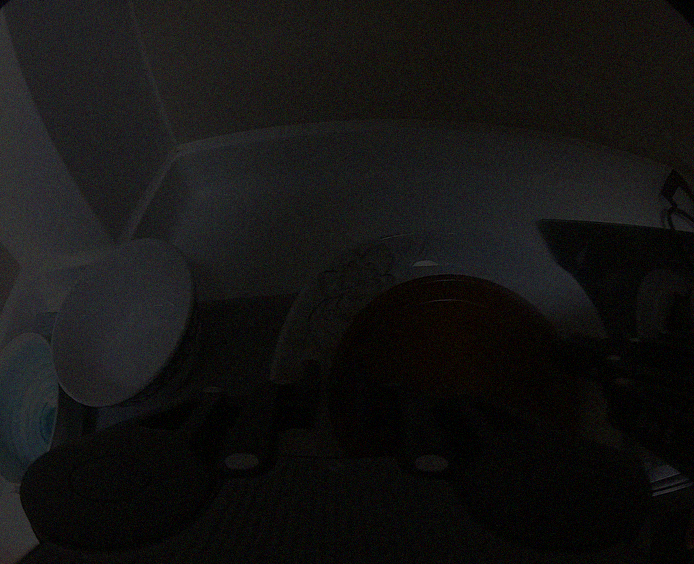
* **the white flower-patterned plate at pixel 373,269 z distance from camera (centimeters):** 20.2
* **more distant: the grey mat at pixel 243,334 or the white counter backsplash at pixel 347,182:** white counter backsplash
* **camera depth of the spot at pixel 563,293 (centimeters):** 17.6
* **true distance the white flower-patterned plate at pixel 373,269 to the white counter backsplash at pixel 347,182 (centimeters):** 14.2
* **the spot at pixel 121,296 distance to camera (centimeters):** 19.2
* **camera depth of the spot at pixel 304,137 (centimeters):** 28.2
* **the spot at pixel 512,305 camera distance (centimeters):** 17.1
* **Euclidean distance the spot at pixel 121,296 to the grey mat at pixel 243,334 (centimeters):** 9.8
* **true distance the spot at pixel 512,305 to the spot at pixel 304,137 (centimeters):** 23.4
